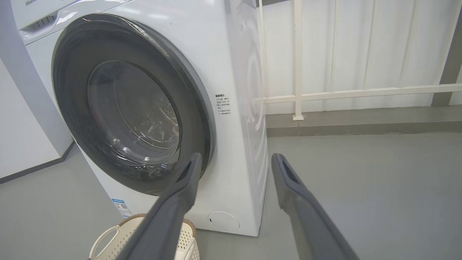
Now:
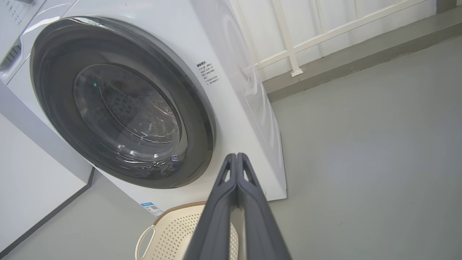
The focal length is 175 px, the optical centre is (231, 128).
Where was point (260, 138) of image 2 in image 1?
[249, 174]
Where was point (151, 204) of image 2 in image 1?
[122, 202]
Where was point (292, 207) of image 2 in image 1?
[260, 248]
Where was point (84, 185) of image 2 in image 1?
[58, 158]
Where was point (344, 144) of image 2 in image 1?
[323, 200]
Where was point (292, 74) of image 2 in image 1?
[293, 118]
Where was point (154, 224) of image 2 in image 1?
[120, 224]
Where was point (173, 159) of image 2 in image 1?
[162, 165]
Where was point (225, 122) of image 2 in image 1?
[223, 150]
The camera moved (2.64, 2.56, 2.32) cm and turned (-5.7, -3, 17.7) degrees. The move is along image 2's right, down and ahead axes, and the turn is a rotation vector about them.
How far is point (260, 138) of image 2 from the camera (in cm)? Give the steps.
Same point in image 1: (249, 174)
Lens distortion: small
With the camera's turn undone = (249, 174) rotated by (5.7, 3, -17.7) degrees = (268, 147)
Parallax in y = 147 - 138 = 9 px, too small to triangulate
Depth by eye: about 43.1 cm
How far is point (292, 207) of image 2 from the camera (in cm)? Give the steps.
Same point in image 1: (260, 248)
Lens distortion: small
With the camera's turn undone = (260, 248) rotated by (5.7, 3, -17.7) degrees = (299, 211)
Parallax in x = 299 - 292 = 7 px, too small to triangulate
Depth by eye: about 50.9 cm
